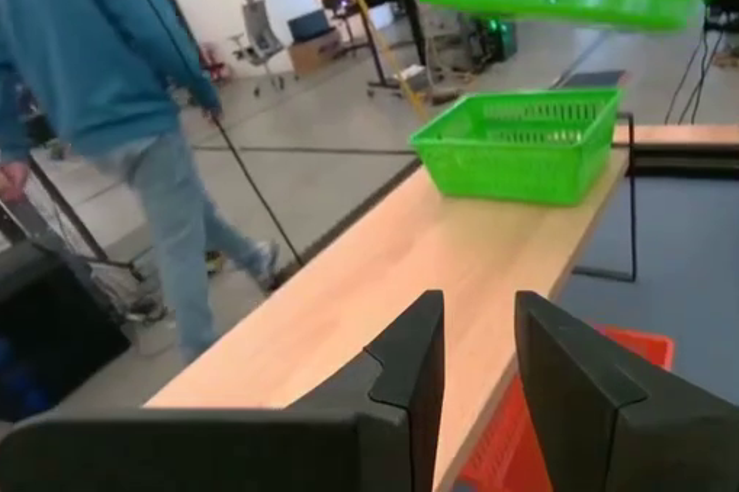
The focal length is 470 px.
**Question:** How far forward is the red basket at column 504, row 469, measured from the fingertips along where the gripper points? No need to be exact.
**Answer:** approximately 164 millimetres

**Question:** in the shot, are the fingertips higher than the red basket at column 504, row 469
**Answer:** yes

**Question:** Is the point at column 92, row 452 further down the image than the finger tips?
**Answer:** yes

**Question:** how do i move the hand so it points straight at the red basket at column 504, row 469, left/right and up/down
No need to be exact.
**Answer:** right 40 millimetres, down 220 millimetres

